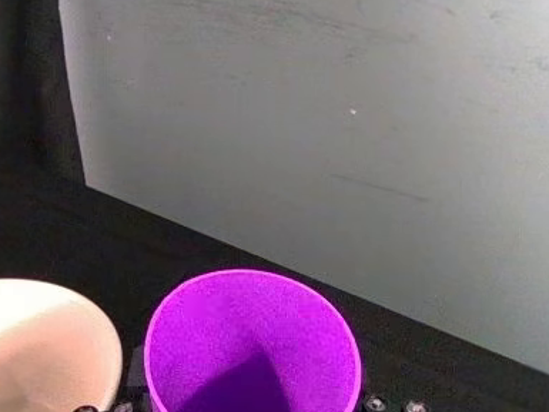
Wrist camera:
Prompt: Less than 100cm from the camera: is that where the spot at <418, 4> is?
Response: yes

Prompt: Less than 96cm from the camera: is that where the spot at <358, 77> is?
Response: yes

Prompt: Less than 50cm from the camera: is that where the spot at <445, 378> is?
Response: yes

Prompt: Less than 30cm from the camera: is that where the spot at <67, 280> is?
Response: no

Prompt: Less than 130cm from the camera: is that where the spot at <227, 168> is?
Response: yes

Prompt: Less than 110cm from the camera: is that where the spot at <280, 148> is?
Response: yes

